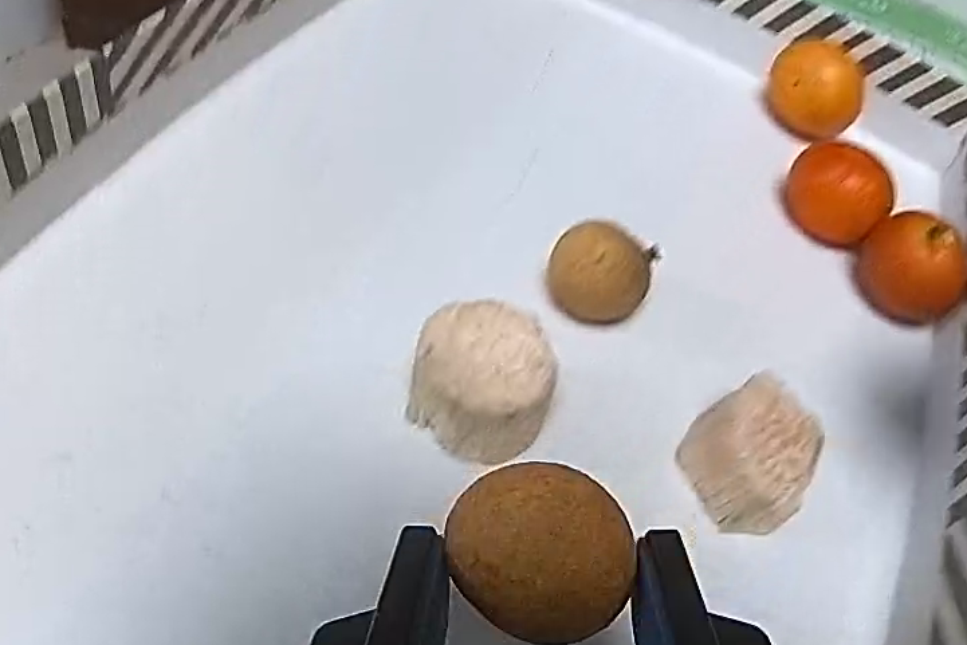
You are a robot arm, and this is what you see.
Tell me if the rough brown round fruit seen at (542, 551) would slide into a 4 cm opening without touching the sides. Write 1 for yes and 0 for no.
1
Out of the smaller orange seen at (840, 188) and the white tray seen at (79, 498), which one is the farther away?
Looks like the smaller orange.
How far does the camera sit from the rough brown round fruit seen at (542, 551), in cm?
The depth is 10.9 cm.
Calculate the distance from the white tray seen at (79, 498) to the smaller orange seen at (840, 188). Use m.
0.209 m or so.
